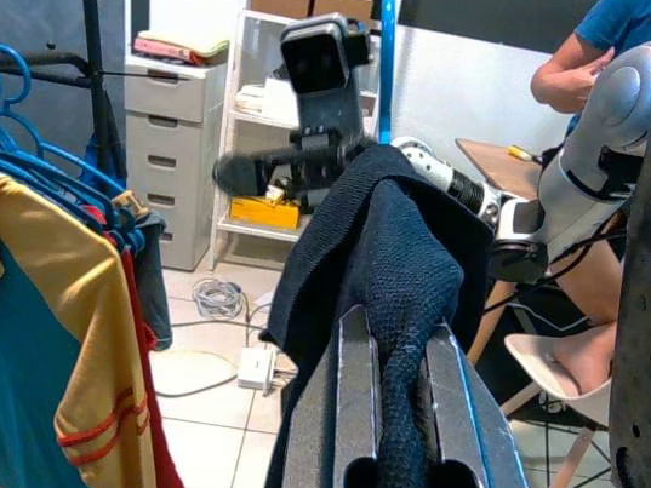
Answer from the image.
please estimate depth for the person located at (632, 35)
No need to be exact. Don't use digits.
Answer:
Forty-three inches.
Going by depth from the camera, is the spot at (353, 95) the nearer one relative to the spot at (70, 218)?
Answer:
Yes.
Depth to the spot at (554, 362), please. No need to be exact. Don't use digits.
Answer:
Forty-three inches.
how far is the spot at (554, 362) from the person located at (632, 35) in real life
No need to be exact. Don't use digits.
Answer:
Thirty inches.
